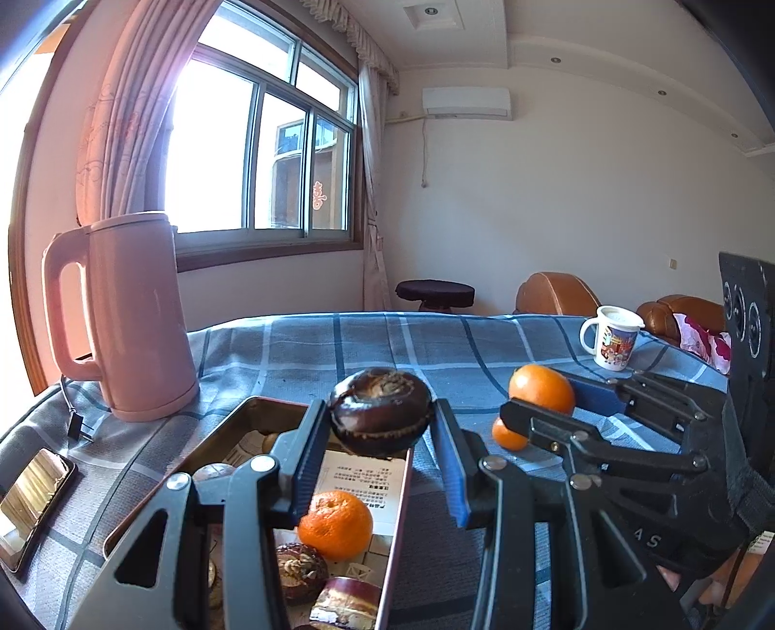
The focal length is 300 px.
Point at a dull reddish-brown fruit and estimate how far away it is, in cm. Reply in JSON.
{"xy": [380, 407], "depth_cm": 10.4}
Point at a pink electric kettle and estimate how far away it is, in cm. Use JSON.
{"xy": [141, 364], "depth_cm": 24.8}
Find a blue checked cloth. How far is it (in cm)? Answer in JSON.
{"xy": [291, 357], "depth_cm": 38.7}
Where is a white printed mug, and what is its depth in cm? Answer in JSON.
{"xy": [620, 324], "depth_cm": 37.7}
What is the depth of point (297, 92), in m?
1.309
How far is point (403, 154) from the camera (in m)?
2.333
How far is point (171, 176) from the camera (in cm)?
85.3
